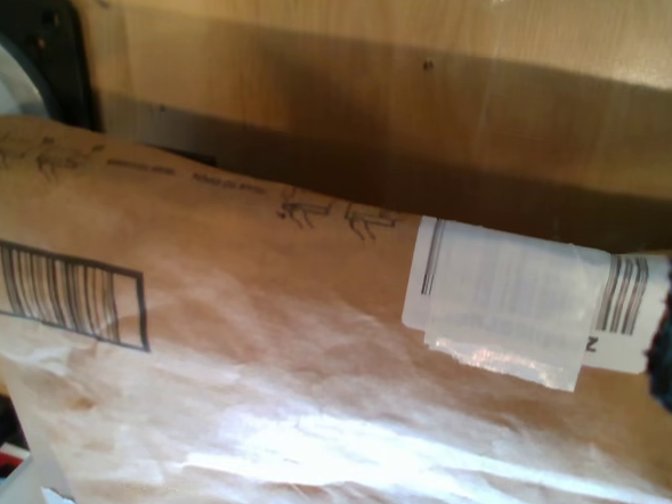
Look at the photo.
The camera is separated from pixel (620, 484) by 9.2 in.
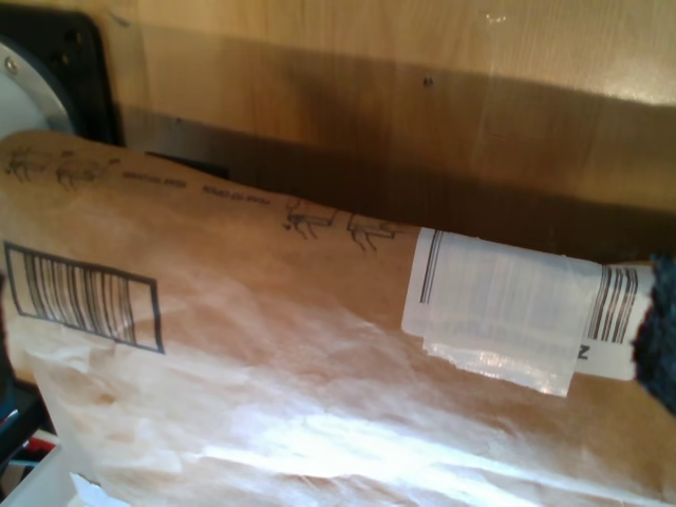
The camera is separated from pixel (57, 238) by 10.2 in.
